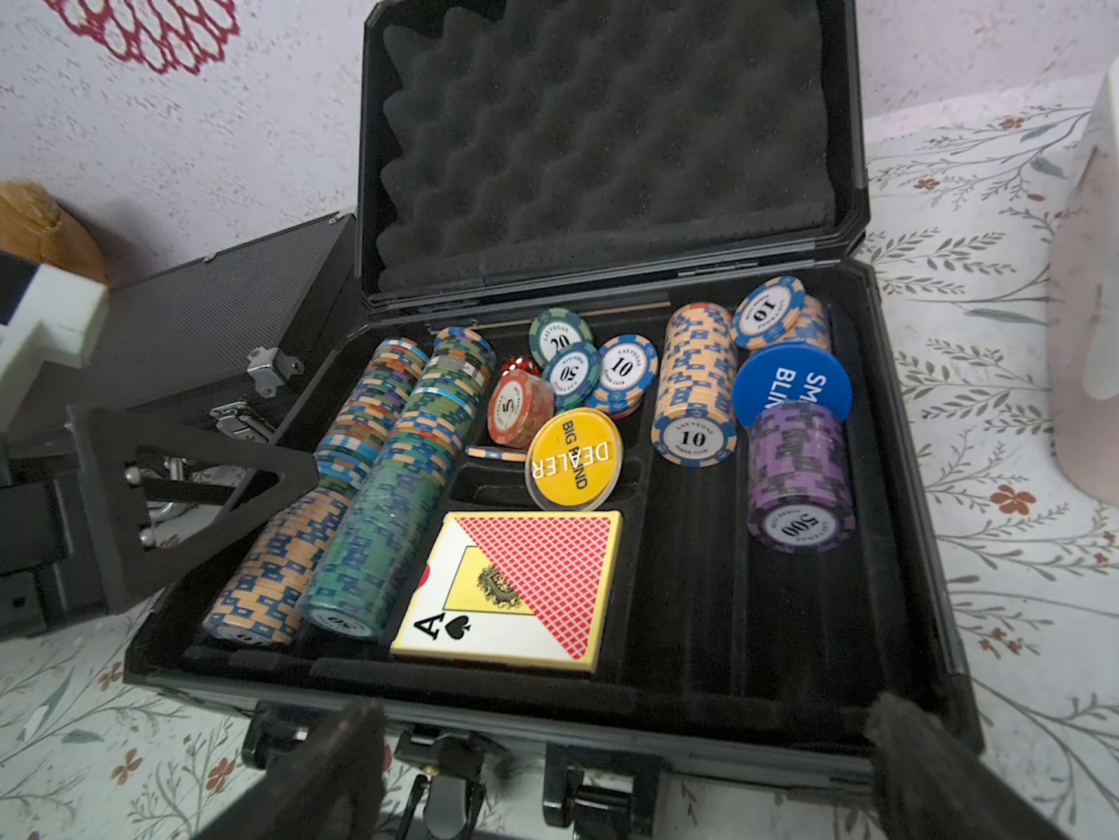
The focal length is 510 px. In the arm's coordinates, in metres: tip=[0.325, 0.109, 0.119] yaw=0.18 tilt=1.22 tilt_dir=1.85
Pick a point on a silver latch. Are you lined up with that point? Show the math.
Silver latch: pixel (276, 367)
Where the gripper would land if lowered straight down: (719, 829)
Gap right in the image ~ -0.243 m
Gap up in the image ~ 0.220 m
Image right, in the arm's axes = (cos(yaw), sin(yaw)) = (cos(0.18), sin(0.18)) = (0.984, 0.179)
Image up, in the arm's axes = (-sin(yaw), cos(yaw)) = (-0.179, 0.984)
Move = gap right * image right + gap up * image up = -0.243 * (0.984, 0.179) + 0.220 * (-0.179, 0.984) = (-0.278, 0.173) m
New position = tip + move = (0.325, 0.109) + (-0.278, 0.173) = (0.047, 0.282) m
Length of the move = sqrt((-0.278)**2 + 0.173**2) = 0.327 m
Lined up (within 0.02 m)? 0.327 >= 0.02, so no
